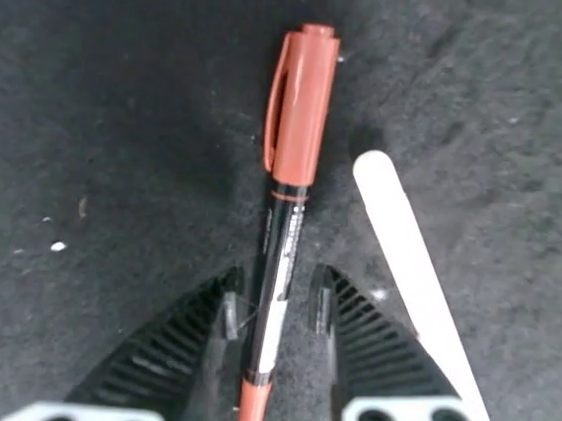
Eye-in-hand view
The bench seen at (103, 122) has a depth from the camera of 13.1 cm.
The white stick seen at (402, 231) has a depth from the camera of 14.5 cm.
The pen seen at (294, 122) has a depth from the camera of 12.4 cm.
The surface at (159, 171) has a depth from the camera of 13.7 cm.
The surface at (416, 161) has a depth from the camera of 13.8 cm.
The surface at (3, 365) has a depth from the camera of 16.2 cm.
